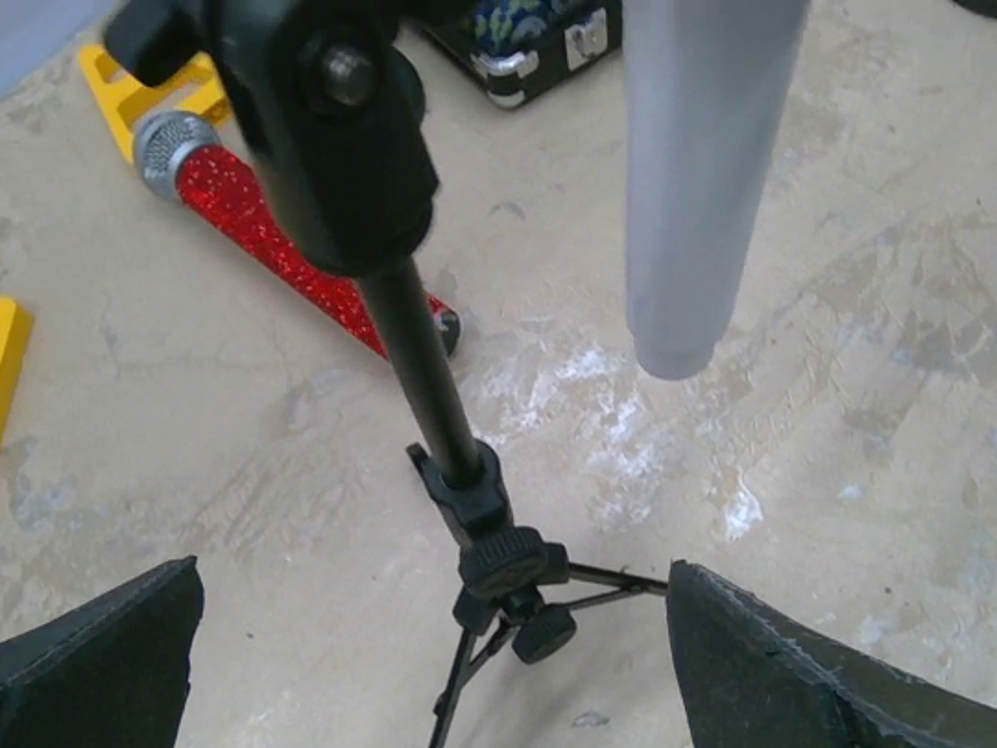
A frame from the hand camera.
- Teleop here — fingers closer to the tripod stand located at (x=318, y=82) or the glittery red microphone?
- the tripod stand
